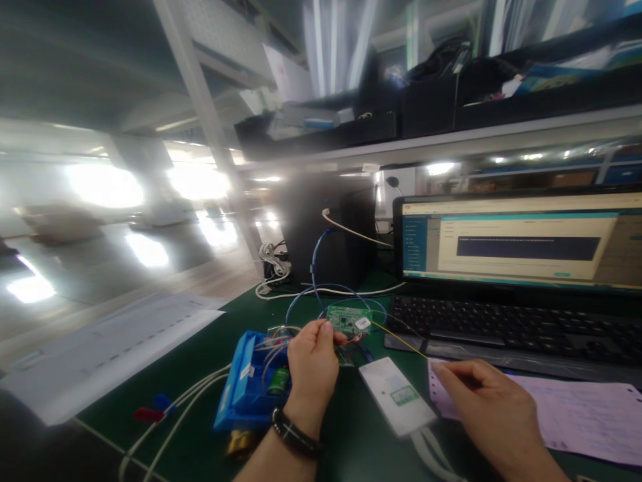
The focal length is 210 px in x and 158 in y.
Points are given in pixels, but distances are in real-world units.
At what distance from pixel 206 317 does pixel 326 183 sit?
1.782ft

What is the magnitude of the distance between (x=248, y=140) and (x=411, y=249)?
479mm

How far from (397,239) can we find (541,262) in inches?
10.86

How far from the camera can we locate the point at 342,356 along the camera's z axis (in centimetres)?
31.0

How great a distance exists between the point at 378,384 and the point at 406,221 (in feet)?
1.261

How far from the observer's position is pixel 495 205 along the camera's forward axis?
1.206ft

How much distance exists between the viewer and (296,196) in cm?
51.3

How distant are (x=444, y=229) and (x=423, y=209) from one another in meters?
0.072

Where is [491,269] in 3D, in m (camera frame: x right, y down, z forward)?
(0.360, 0.081, 0.413)

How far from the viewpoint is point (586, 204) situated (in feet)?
1.007

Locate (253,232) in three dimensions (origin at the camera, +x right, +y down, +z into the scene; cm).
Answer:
(-18.6, -3.0, 61.6)

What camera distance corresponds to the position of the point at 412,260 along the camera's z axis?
0.483m

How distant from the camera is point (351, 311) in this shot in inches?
12.10

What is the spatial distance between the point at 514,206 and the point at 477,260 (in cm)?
15.5

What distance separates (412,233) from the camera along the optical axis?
0.458 m

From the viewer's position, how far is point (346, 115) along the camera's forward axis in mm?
371

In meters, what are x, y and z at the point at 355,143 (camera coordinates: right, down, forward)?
(0.067, -0.244, 0.396)

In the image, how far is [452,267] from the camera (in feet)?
1.462
